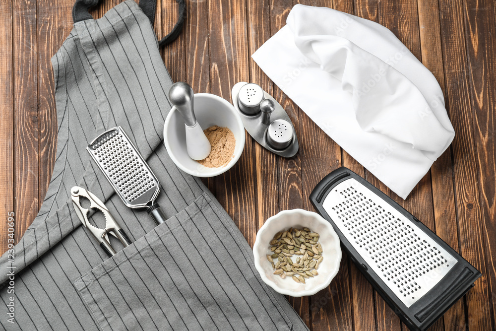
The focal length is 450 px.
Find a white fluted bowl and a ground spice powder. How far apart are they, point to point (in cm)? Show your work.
White fluted bowl: pixel (324, 240), depth ≈ 56.1 cm
Ground spice powder: pixel (219, 146), depth ≈ 57.3 cm
Gap across the image ≈ 17.7 cm
Depth gap = 57.3 - 56.1 = 1.2 cm
Total distance = √(gap across the image² + depth gap²) = √(17.7² + 1.2²) = 17.7 cm
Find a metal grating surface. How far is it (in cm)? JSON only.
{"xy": [388, 240], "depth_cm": 55.9}
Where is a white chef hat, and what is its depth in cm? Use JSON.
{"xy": [360, 92], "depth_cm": 58.1}
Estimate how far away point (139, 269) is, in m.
0.546
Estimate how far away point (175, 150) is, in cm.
54.8
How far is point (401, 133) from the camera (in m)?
0.580
